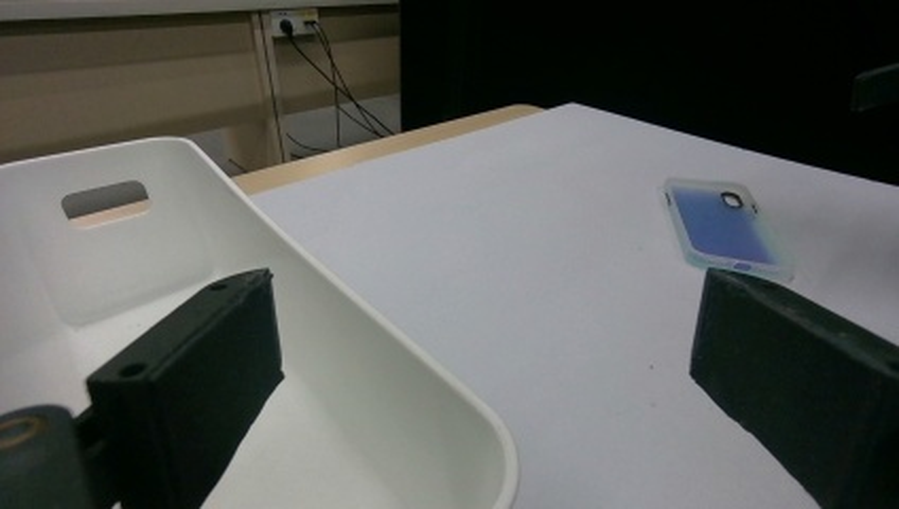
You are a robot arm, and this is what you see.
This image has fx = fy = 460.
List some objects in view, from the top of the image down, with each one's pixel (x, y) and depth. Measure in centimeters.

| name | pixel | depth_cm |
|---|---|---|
| blue phone case | [721, 225] | 39.7 |
| white plastic bin | [361, 414] | 18.9 |

